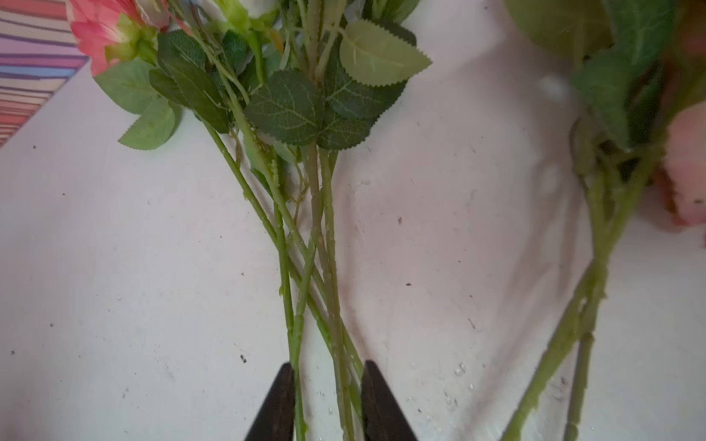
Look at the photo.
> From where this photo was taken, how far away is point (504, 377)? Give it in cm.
14.2 cm
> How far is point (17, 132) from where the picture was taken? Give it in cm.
28.1 cm
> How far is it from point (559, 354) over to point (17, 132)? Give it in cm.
51.7 cm
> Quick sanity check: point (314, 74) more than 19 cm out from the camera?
no
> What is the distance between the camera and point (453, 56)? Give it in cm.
16.7 cm
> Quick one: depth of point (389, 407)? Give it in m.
0.074 m
